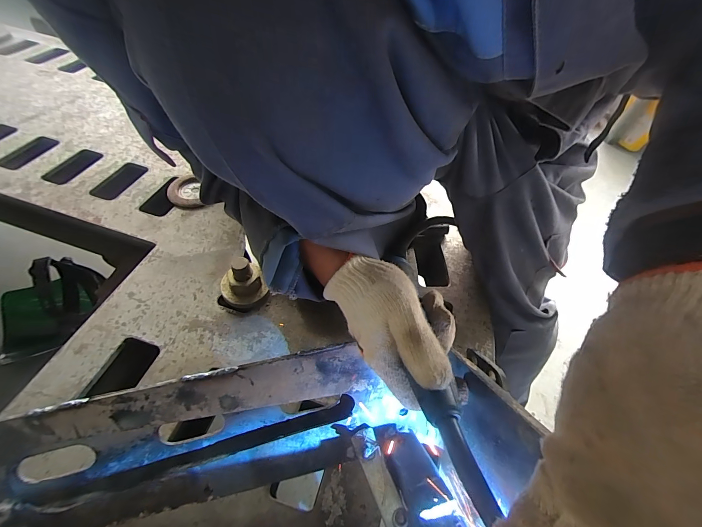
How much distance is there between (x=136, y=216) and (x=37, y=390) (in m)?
0.31

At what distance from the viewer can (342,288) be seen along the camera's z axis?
0.917 feet

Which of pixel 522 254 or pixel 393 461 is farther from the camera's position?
pixel 522 254

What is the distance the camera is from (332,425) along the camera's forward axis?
1.150 ft

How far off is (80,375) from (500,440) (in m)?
0.51

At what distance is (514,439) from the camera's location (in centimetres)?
21.5

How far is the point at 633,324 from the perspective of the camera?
0.13 metres

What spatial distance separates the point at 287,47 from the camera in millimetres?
108

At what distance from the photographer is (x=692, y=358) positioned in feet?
0.32

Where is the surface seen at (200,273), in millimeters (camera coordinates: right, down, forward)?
(-252, 17, 530)

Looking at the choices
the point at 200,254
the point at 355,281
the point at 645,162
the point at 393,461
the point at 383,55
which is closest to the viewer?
the point at 383,55

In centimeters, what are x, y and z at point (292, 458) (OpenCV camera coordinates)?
(-6.5, 21.4, 34.9)

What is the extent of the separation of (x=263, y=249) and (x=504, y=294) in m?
0.40

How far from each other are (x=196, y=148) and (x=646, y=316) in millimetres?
218

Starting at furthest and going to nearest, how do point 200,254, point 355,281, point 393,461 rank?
point 200,254
point 393,461
point 355,281

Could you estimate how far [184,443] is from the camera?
0.35 metres

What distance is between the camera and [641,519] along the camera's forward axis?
10.9 centimetres

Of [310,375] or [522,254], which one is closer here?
[310,375]

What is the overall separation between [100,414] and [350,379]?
0.24m

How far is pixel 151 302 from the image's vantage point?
0.49 m

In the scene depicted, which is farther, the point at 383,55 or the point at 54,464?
the point at 54,464

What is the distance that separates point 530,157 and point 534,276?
23.1cm

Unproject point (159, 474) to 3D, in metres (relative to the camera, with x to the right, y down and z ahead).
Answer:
(-0.199, 0.219, 0.328)
